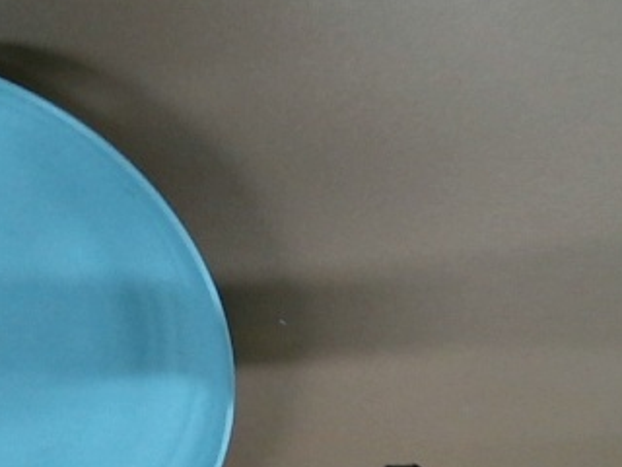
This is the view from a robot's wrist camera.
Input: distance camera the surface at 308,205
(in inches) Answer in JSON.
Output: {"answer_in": 9}
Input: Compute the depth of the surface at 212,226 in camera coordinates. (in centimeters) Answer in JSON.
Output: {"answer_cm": 23}
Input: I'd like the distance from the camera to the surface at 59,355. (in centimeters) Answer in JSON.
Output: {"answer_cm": 24}
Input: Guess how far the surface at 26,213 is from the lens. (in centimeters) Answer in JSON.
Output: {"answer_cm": 22}
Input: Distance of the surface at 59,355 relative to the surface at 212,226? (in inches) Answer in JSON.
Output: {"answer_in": 3}
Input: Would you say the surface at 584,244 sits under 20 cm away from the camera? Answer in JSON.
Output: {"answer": false}
